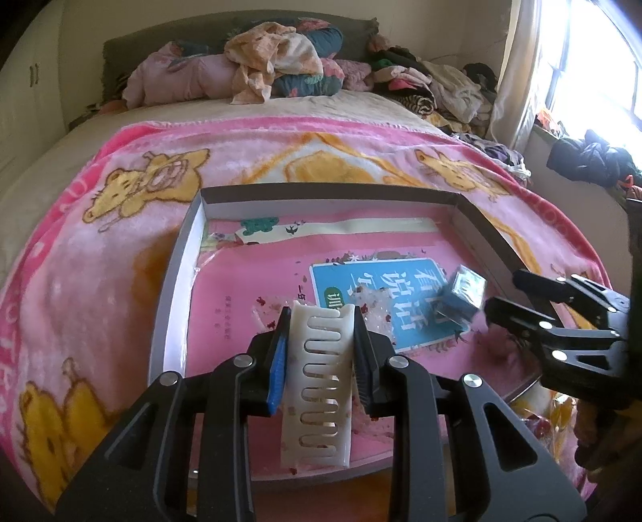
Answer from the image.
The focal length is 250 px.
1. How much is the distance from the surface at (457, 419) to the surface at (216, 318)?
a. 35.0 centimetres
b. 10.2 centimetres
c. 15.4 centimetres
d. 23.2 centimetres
c
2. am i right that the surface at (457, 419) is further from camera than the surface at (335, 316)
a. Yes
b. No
b
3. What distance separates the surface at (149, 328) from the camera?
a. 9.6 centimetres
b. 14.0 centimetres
b
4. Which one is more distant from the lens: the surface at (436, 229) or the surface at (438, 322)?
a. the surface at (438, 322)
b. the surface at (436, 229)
b
